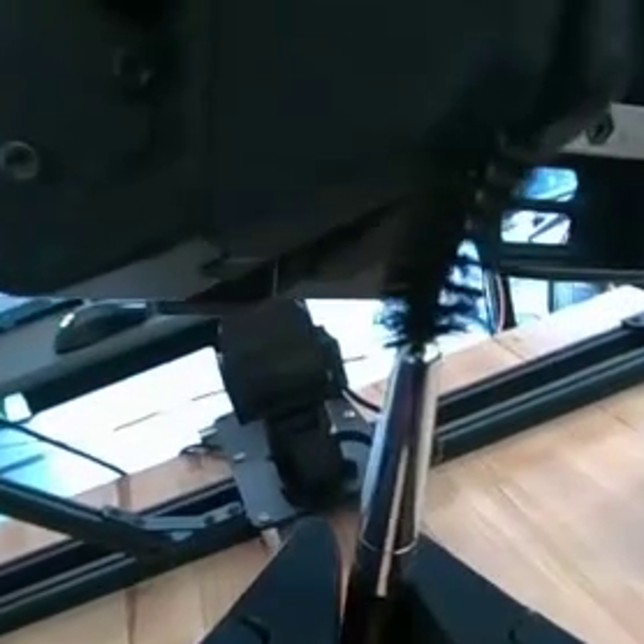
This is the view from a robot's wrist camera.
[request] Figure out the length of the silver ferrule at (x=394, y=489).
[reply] 29 mm
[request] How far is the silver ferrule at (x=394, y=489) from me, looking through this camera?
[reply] 87 mm
